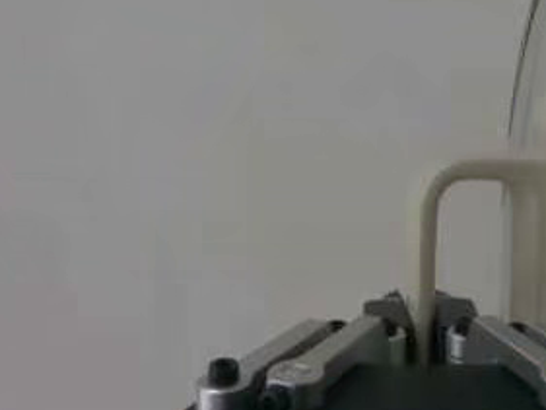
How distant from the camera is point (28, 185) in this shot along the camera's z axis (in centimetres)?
62.2

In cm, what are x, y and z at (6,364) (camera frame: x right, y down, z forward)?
(-24.3, 14.6, 66.6)

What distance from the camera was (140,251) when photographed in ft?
1.994

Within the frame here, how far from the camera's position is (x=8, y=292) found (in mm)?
649

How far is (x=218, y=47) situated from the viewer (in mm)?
551

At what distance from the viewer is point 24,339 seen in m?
0.656

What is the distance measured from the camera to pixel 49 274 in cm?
63.6

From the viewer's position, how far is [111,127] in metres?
0.590

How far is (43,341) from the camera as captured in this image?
0.651 m

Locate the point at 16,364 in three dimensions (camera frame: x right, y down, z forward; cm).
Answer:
(-23.3, 14.6, 66.3)

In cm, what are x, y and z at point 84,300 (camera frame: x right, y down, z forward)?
(-16.7, 8.5, 63.2)

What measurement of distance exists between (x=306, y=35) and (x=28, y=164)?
27.7 centimetres

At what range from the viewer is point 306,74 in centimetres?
53.7

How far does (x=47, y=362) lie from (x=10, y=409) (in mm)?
63
